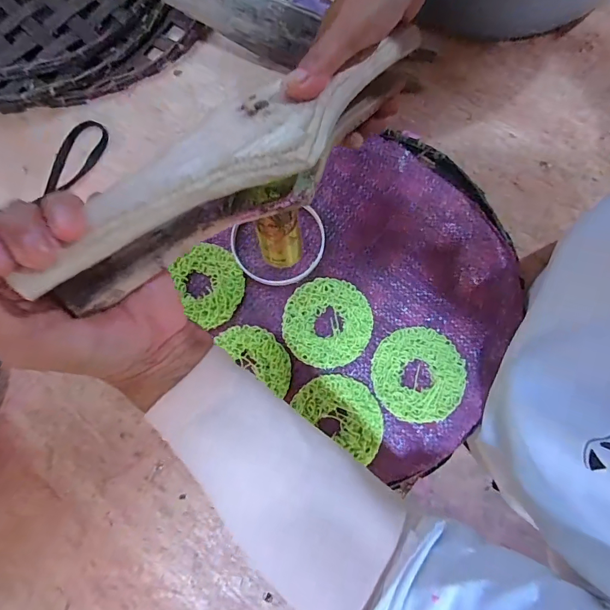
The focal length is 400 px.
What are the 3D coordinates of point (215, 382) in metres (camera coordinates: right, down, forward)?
(-0.053, 0.046, 0.249)

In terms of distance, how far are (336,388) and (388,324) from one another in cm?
7.5

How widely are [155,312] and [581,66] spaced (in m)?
0.510

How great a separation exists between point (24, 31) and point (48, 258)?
42.1 centimetres

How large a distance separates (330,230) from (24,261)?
26.6cm

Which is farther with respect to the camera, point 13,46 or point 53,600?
point 13,46

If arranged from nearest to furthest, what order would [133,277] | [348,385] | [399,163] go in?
[133,277]
[348,385]
[399,163]

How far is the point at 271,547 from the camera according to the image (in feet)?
0.766

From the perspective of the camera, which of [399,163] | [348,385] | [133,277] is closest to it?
[133,277]

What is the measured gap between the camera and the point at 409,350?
0.361 meters

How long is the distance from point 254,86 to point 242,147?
0.276 meters

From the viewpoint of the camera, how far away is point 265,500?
231 mm

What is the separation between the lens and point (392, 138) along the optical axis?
394 mm

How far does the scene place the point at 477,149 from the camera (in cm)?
40.4

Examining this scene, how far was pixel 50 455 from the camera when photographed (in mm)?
384

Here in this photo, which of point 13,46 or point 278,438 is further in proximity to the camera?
point 13,46

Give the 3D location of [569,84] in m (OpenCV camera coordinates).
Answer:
(0.293, -0.244, 0.413)

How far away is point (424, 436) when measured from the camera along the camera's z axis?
0.351 meters

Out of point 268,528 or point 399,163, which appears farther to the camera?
point 399,163

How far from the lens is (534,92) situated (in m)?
0.412

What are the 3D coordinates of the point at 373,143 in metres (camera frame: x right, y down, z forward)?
(0.071, -0.165, 0.396)

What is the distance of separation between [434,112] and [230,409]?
1.204ft

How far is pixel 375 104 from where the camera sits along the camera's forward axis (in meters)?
0.280
